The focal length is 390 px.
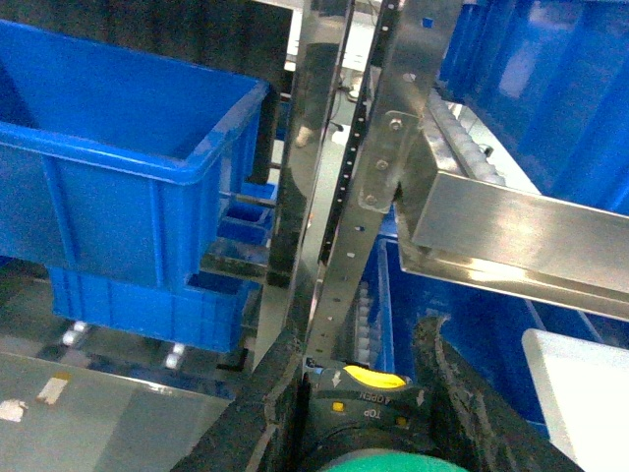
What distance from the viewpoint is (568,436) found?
1.183 ft

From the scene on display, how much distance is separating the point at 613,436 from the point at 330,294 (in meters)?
0.373

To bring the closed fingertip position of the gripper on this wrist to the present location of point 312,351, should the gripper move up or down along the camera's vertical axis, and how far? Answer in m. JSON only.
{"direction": "down", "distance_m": 0.177}

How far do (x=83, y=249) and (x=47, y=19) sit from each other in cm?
45.1

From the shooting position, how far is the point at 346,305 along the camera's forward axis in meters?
0.637

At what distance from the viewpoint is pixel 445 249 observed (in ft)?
1.182

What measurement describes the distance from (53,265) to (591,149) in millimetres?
537

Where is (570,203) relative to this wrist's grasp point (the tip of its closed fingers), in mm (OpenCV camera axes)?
(197, -55, 221)

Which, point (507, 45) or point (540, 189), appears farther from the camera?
point (507, 45)

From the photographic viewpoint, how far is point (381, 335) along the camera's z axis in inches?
30.04

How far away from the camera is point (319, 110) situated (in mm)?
406

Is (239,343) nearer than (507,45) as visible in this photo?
No

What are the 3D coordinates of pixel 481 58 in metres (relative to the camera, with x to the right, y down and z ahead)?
(0.277, -0.318, 0.677)

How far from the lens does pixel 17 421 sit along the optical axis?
921 mm

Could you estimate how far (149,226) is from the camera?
39.0 cm

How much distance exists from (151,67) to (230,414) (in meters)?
0.659

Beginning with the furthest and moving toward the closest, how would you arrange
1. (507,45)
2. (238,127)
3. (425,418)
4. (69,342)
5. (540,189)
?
(69,342) → (507,45) → (238,127) → (540,189) → (425,418)

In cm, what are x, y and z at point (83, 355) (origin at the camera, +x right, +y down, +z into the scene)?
(-49.4, 23.6, 81.9)

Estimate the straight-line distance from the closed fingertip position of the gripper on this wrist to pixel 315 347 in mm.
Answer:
638

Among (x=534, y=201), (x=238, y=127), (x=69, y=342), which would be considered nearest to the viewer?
(x=534, y=201)

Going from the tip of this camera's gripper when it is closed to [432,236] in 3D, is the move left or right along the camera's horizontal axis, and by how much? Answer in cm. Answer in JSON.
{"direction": "right", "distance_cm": 9.2}

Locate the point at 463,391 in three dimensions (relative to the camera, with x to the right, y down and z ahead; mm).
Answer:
(26, 27, 71)

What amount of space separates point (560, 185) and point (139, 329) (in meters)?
0.846

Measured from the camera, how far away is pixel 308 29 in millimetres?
354

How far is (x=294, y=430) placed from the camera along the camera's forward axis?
0.085 meters

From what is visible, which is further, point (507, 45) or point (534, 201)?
point (507, 45)

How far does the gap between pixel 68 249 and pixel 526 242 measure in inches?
17.70
